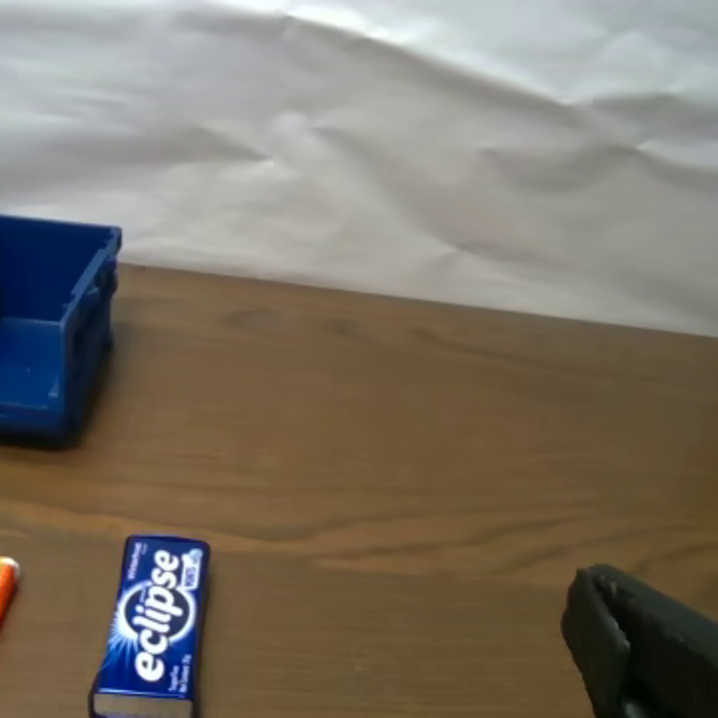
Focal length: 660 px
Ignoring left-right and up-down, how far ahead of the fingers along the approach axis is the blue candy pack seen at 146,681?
7.7 centimetres
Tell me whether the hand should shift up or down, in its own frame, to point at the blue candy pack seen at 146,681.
down
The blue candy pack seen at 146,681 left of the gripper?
yes
